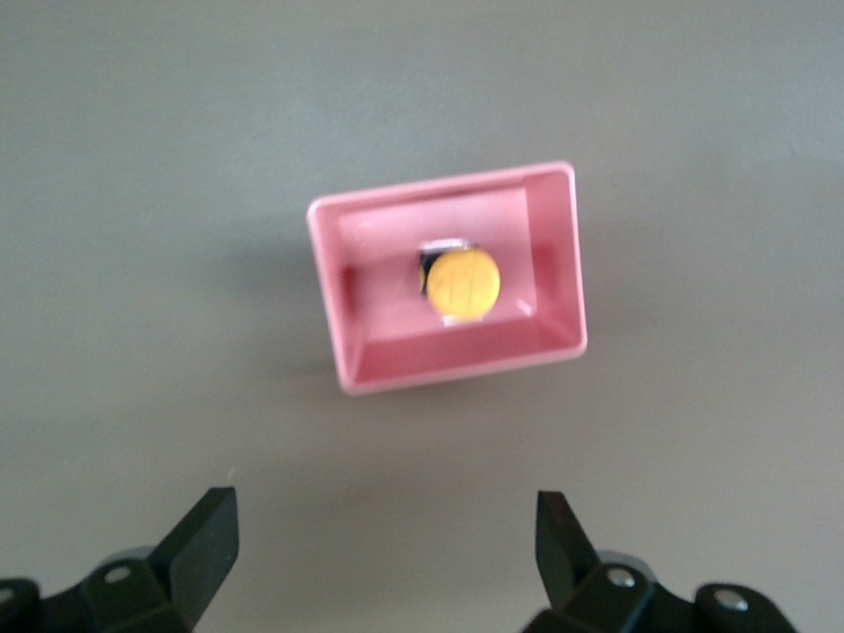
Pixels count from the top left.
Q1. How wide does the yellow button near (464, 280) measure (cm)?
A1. 3.9

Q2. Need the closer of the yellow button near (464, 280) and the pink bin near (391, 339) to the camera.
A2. yellow button

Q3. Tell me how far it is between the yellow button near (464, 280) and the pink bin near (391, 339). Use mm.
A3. 103

